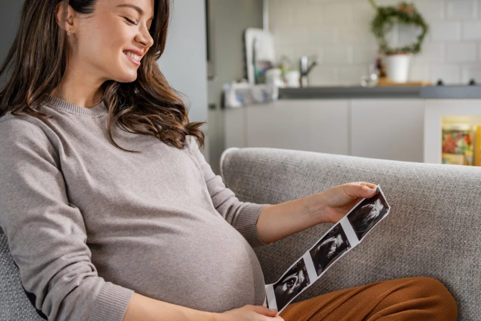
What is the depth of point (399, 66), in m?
4.430
